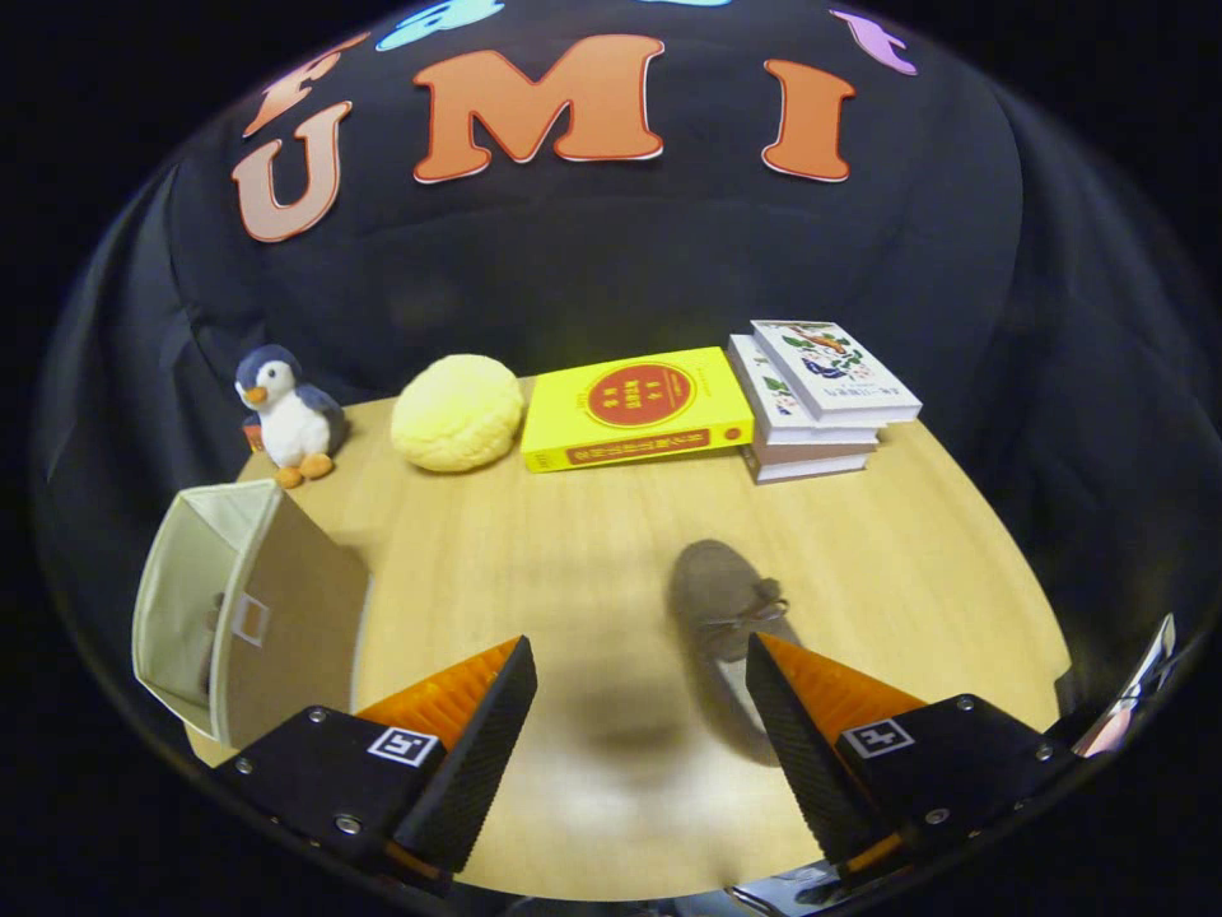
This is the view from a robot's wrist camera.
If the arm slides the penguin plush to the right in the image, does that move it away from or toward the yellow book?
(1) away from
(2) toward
(2)
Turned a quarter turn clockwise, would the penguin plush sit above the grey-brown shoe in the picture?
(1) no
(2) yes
(2)
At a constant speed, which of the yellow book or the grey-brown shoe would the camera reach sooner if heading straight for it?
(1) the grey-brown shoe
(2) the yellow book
(1)
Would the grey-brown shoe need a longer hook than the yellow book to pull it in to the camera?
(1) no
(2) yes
(1)
